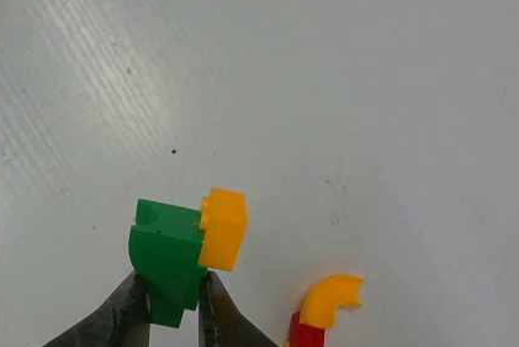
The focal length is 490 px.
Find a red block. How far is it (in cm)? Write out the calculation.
Position in the image: (306, 338)
Edges: (289, 335), (324, 337)
Span in pixels = √((324 − 289)² + (337 − 335)²) = 35 px
Actual span ≈ 1.9 cm
Distance = focal length × actual span ÷ span in pixels = 490 × 1.9 ÷ 35 = 26.6 cm
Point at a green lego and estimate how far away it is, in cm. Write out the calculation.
Position in the image: (165, 237)
Edges: (133, 265), (197, 259)
Span in pixels = √((197 − 133)² + (265 − 259)²) = 64 px
Actual span ≈ 1.8 cm
Distance = focal length × actual span ÷ span in pixels = 490 × 1.8 ÷ 64 = 13.8 cm
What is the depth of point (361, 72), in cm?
27.4
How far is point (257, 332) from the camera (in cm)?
9.5
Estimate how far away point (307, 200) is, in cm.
27.2
